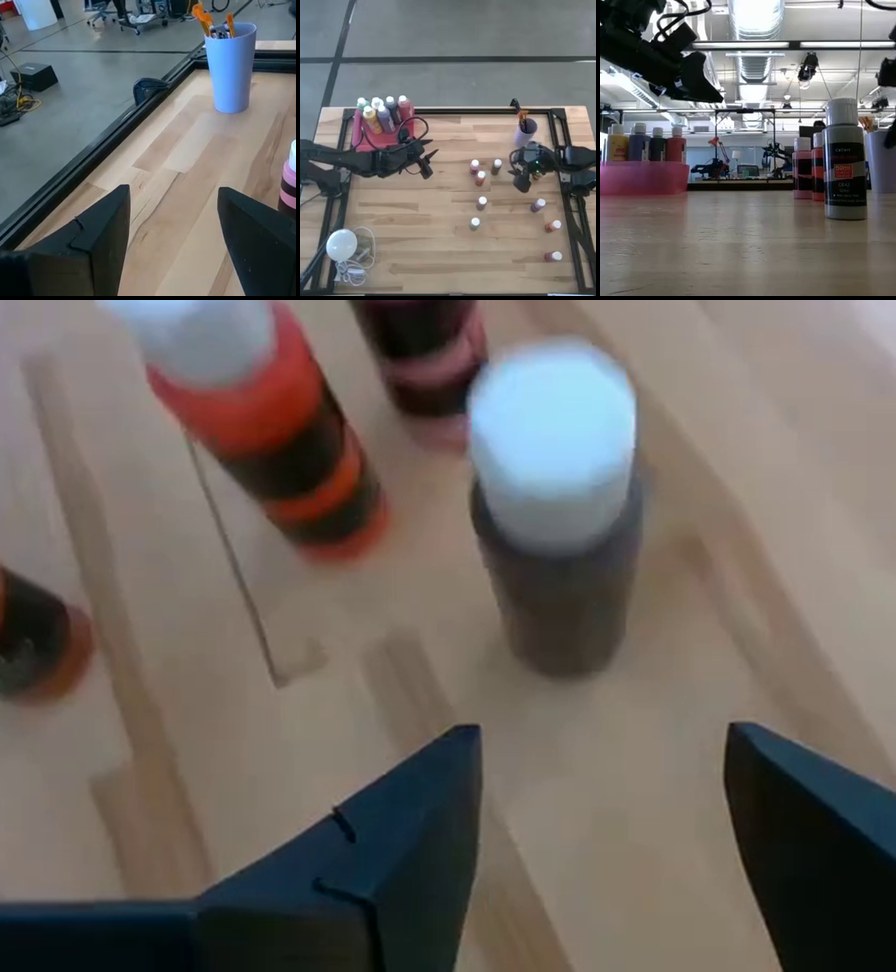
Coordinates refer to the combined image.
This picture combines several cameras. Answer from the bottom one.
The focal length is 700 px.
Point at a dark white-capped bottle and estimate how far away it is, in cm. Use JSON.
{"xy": [558, 507], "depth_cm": 10.8}
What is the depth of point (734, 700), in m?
0.193
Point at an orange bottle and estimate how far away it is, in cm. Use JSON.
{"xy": [269, 397], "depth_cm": 14.4}
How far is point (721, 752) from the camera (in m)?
0.189
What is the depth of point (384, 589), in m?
0.208
